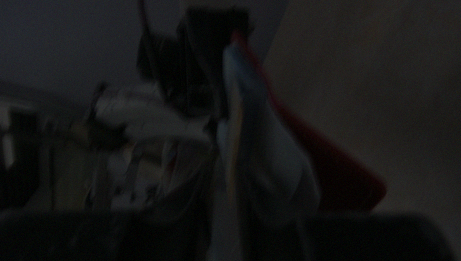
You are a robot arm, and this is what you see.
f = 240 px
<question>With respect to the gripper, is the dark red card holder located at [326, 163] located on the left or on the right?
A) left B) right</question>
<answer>B)</answer>
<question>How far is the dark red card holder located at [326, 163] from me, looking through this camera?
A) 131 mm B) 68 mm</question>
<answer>A)</answer>
